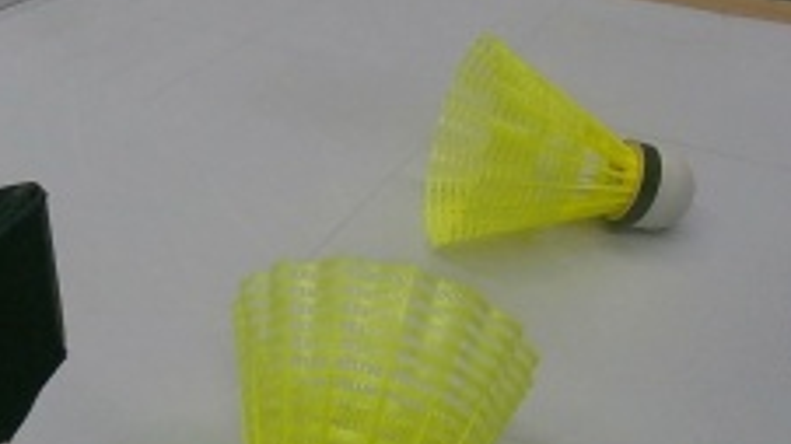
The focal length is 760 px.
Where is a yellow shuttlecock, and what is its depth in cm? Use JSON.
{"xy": [386, 361], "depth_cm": 13.4}
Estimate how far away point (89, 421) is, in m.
0.18
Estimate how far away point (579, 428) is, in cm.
18.1
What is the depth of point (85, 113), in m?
0.31
